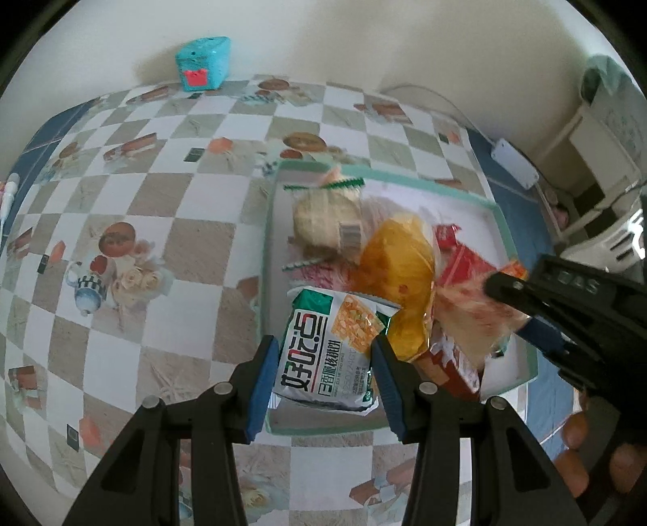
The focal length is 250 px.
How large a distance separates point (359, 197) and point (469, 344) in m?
0.135

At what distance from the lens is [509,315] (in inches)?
5.06

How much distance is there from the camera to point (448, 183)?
29.8cm

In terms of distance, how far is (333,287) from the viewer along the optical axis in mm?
166

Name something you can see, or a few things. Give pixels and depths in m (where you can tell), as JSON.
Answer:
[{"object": "bench", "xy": [194, 251], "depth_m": 0.198}, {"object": "plain cream wall", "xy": [364, 45]}, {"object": "yellow bag", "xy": [398, 279], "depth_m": 0.151}, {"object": "green-rimmed tray", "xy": [500, 222], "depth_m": 0.264}]

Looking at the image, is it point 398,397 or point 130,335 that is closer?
point 398,397

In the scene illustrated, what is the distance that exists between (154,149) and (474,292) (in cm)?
37.4

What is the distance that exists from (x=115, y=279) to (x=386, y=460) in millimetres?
288

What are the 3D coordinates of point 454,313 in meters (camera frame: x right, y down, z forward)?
(0.091, 0.024, 0.153)

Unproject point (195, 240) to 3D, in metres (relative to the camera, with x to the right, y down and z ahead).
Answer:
(-0.114, -0.034, 0.201)

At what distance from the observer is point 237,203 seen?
0.732 ft

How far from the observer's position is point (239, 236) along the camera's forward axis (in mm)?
211

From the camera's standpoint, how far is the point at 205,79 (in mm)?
270

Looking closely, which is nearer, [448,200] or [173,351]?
[173,351]

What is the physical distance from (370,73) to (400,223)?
0.372m

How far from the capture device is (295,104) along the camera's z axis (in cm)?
30.4

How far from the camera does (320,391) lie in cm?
10.7

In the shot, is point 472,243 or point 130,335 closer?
point 130,335
